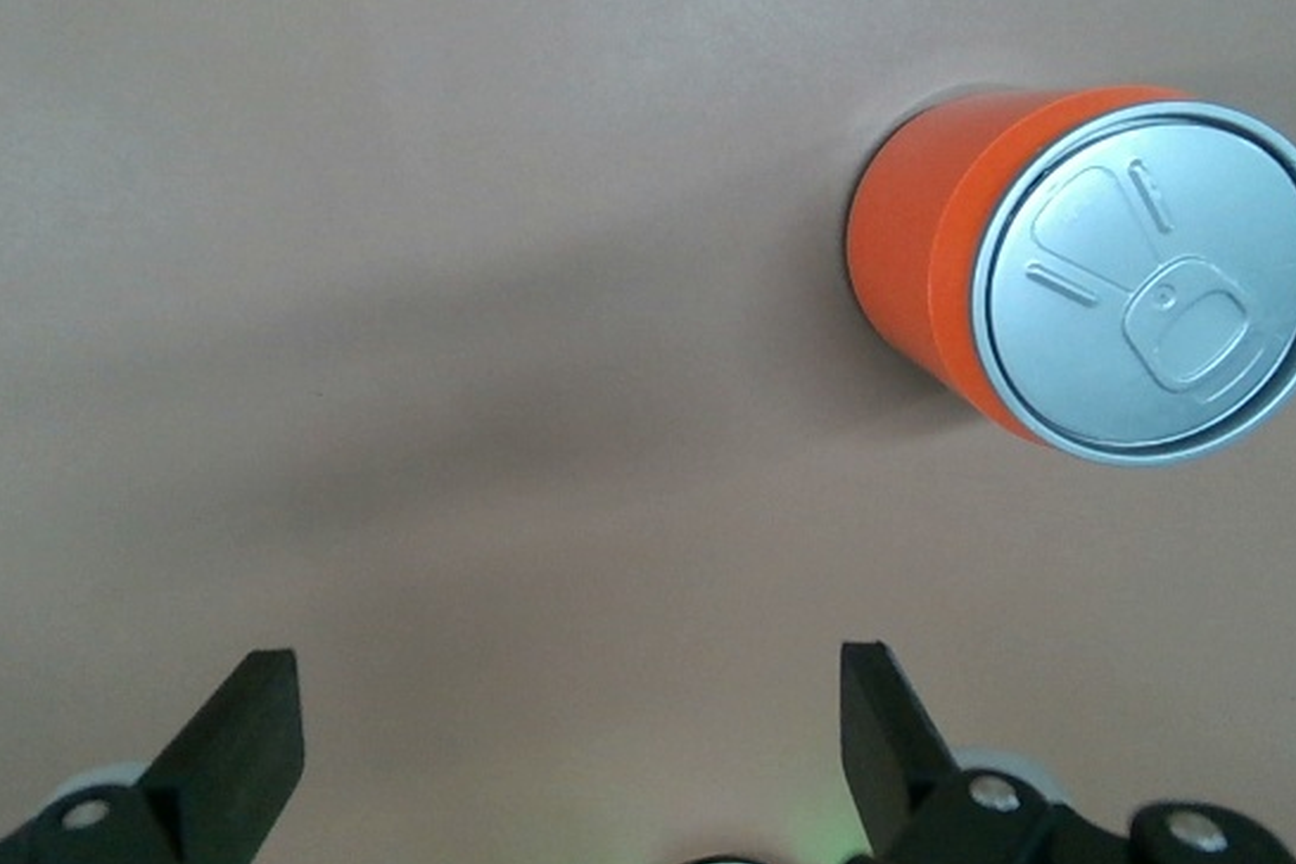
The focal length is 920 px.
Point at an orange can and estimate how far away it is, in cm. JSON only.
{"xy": [1109, 262], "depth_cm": 40.5}
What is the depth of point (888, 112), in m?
0.59
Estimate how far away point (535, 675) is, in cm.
67.5
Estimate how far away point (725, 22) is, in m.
0.58
